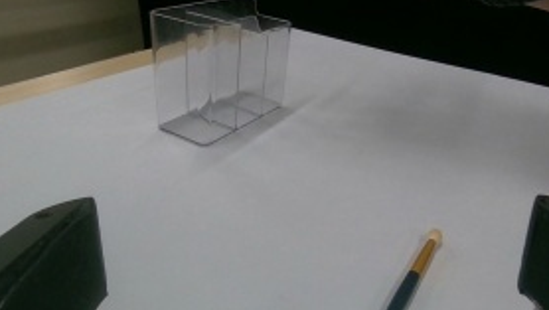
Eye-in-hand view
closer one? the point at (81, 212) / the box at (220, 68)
point at (81, 212)
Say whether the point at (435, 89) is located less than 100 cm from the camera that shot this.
Yes.
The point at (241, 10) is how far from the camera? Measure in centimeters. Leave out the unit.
43
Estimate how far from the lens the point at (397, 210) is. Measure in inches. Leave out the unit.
12
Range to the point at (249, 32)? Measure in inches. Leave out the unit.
14
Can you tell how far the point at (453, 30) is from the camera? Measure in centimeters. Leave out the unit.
88
